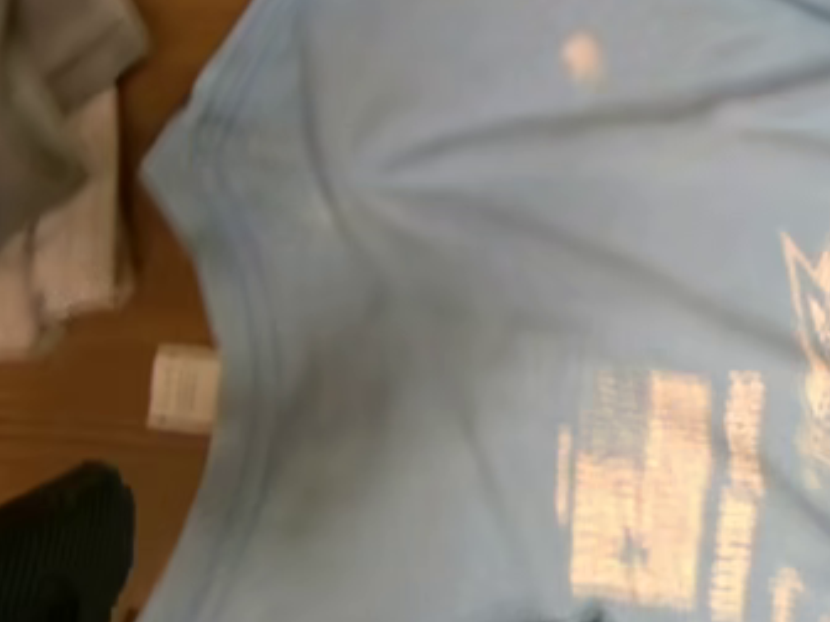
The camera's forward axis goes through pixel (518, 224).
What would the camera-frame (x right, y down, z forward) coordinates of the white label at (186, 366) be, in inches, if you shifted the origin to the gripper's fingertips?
(-4.6, 0.7, 7.5)
